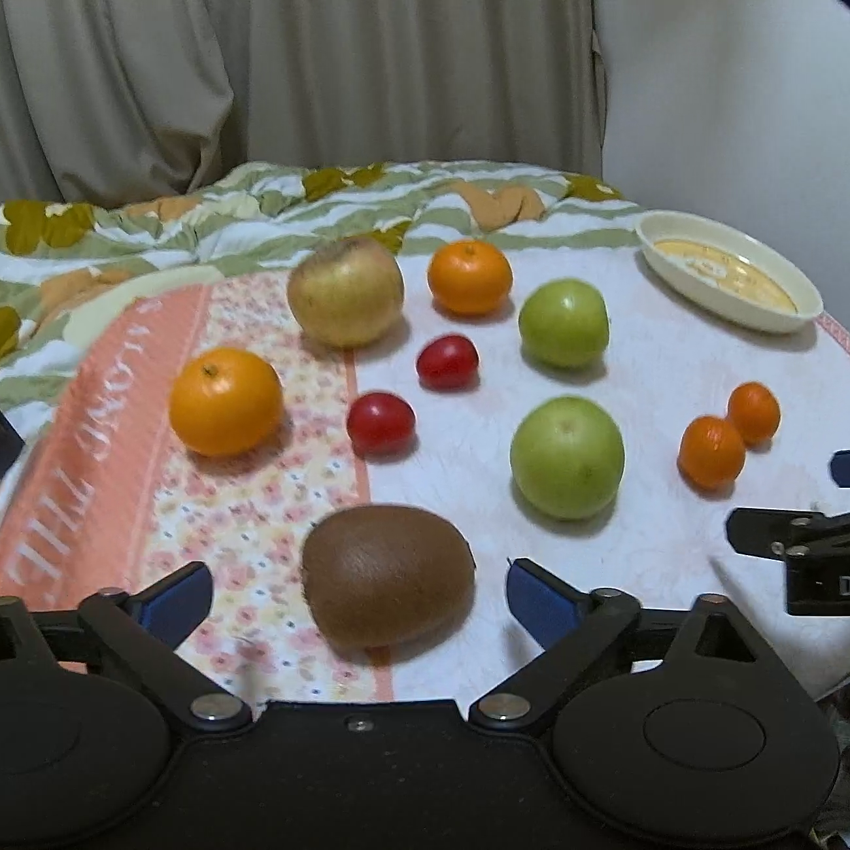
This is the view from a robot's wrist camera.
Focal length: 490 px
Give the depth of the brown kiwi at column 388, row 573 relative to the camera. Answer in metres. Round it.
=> 0.16 metres
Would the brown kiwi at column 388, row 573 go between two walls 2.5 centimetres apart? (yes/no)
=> No
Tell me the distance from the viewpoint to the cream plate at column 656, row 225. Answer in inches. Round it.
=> 15 inches
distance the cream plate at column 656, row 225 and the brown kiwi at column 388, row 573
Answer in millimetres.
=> 444 millimetres
